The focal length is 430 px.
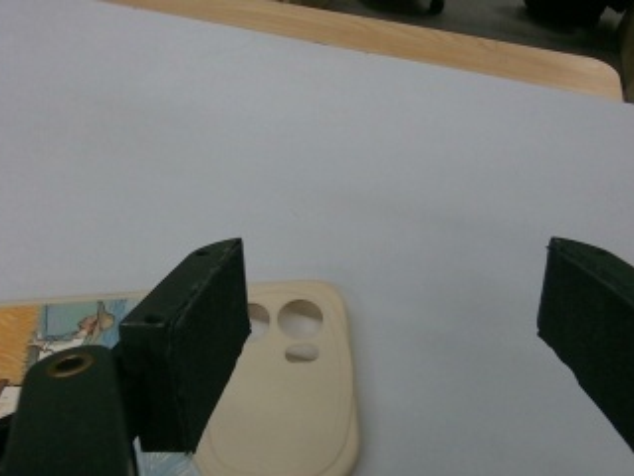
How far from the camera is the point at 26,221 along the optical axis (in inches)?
9.07

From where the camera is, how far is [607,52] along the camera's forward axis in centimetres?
143.9

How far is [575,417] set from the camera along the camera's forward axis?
15.4cm

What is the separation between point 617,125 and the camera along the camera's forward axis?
0.256 metres

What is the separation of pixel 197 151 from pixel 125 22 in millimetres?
179

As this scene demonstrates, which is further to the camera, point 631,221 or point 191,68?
point 191,68

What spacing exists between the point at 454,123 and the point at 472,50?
138 mm

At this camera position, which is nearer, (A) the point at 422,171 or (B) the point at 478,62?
(A) the point at 422,171

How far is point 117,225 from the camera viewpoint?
0.743ft

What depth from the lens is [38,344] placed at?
0.186 meters

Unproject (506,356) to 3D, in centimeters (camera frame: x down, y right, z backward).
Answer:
(4.9, 7.8, -17.0)

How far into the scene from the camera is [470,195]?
8.85 inches

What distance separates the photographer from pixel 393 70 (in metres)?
0.305

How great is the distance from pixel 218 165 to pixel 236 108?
0.177 feet

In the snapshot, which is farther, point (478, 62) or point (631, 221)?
point (478, 62)

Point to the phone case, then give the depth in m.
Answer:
[280, 395], 0.167 m

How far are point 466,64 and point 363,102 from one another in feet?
0.408

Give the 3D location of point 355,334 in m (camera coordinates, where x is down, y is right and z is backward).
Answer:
(0.041, 0.017, -0.181)
